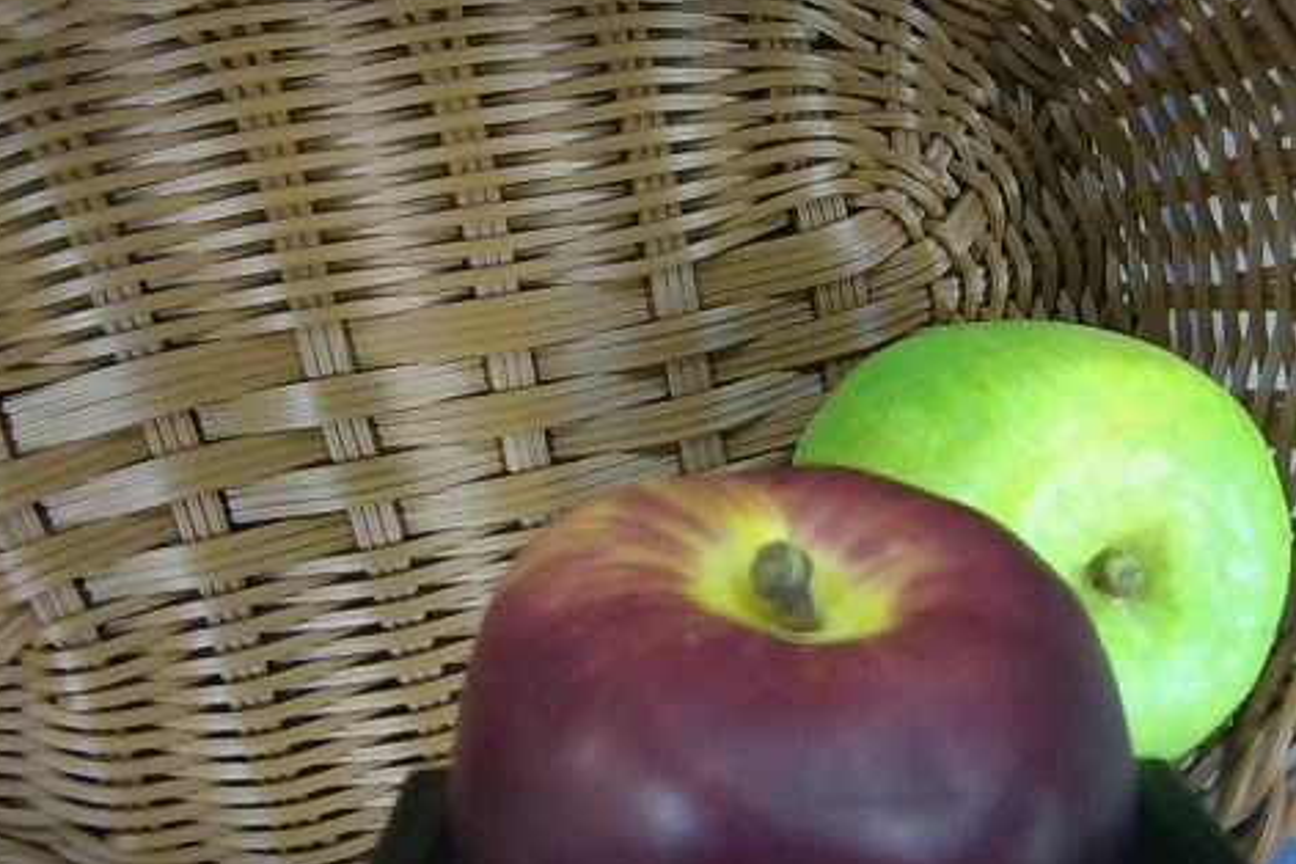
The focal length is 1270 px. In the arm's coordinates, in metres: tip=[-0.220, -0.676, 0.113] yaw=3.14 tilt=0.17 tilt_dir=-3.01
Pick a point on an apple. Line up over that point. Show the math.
Apple: at (788, 752)
Spot straight below the gripper: (784, 821)
Error right in the picture ≈ -0.008 m
Error up in the picture ≈ 0.024 m
Picture right, in the arm's axes = (cos(yaw), sin(yaw)) = (cos(3.14), sin(3.14)) = (-1.000, 0.002)
Picture up, in the arm's axes = (-sin(yaw), cos(yaw)) = (-0.002, -1.000)
Move = error right × picture right + error up × picture up = -0.008 × (-1.000, 0.002) + 0.024 × (-0.002, -1.000) = (0.008, -0.024) m
Target = tip + move = (-0.220, -0.676) + (0.008, -0.024) = (-0.212, -0.700) m
Distance to move = √(0.008² + (-0.024)²) = 0.025 m
Lined up before moving (within 0.02 m)? 0.025 ≥ 0.02, so no
